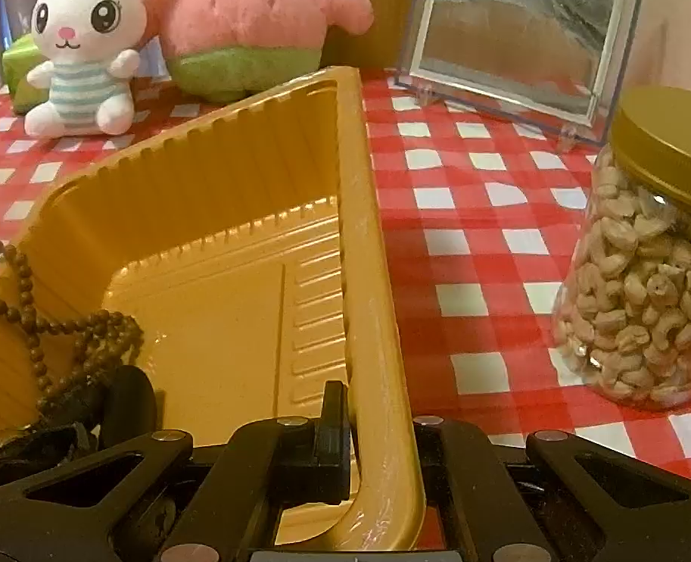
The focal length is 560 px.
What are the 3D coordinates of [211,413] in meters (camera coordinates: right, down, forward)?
(-0.053, 0.052, 0.215)

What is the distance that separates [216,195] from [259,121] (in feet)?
0.157

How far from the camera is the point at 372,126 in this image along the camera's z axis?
478 millimetres

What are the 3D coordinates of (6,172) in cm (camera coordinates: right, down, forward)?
(-30.3, -9.4, 43.2)

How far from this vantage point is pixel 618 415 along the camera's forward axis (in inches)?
9.75

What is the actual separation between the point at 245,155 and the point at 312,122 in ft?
0.134

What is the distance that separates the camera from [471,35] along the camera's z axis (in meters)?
0.474

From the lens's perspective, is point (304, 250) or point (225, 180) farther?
point (225, 180)

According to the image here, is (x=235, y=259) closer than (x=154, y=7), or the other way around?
(x=235, y=259)

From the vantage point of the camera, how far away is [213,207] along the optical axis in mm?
306

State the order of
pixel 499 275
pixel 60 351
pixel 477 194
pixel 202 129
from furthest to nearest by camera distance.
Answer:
pixel 477 194 → pixel 499 275 → pixel 202 129 → pixel 60 351

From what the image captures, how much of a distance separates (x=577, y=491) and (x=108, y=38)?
48.4cm

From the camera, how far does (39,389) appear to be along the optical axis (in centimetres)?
23.5

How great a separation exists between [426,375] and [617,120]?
5.84 inches

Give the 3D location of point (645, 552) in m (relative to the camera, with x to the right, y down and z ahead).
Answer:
(0.033, 0.031, 0.052)

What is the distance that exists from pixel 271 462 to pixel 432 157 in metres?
0.384

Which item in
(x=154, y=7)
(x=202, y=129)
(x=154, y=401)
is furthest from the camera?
(x=154, y=7)

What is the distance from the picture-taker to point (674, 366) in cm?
23.1

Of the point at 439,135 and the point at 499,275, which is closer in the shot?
the point at 499,275

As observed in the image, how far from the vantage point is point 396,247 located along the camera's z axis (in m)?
0.350

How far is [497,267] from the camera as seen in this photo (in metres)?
0.335

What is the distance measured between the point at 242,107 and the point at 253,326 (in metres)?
0.121

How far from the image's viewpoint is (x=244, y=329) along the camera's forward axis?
24.5 cm
